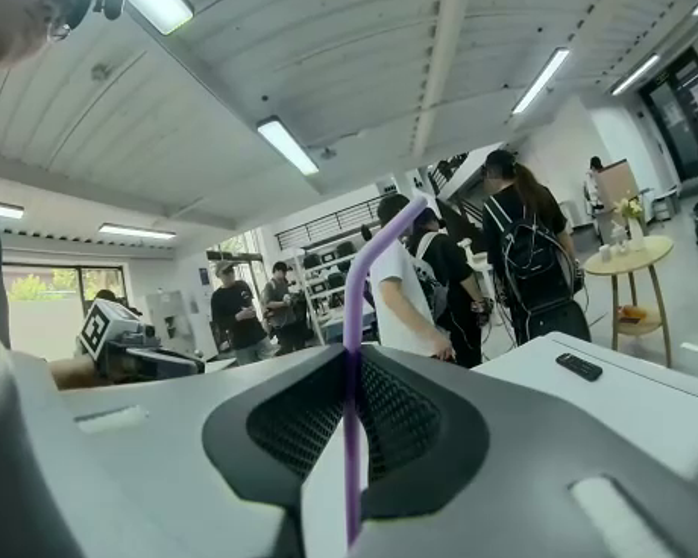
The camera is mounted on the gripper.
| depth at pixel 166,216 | 2.82m. |
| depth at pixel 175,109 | 1.34m. |
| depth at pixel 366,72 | 1.60m. |
